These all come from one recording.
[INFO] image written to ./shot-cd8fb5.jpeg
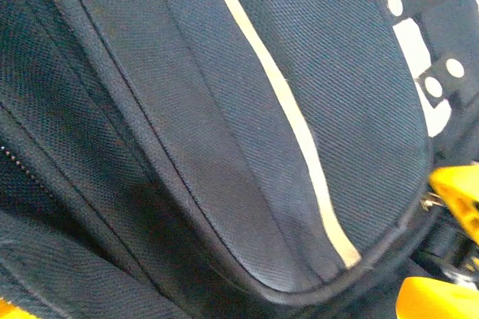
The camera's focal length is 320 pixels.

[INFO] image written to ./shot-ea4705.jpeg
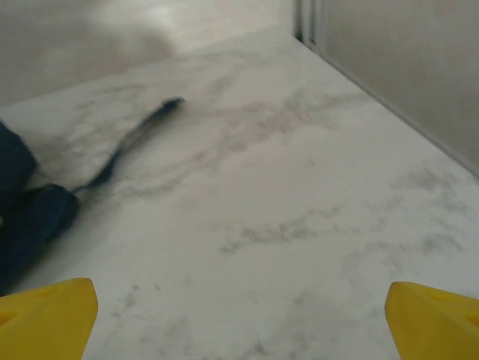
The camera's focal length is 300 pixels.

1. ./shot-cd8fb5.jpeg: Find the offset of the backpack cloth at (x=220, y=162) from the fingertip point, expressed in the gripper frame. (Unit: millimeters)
Left by 7 mm, up by 28 mm, forward by 32 mm
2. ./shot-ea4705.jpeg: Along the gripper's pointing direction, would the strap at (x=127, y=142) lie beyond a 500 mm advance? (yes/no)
No
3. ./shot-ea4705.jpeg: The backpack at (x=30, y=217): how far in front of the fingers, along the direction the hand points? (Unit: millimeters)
118 mm
